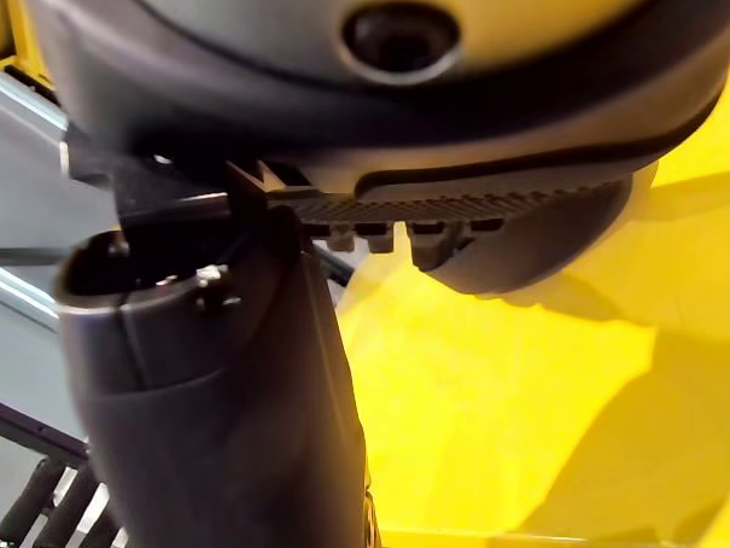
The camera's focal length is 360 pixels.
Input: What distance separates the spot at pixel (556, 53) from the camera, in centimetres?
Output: Approx. 4.6 centimetres.
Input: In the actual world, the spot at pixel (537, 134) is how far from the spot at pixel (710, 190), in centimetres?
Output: Approx. 13.6 centimetres.
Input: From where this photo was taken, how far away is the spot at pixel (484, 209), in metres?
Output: Approx. 0.078 metres.
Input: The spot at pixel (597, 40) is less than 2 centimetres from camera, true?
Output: No.
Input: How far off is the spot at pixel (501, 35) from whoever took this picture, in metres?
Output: Approx. 0.046 metres.
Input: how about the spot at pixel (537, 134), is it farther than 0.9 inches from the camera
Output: Yes.
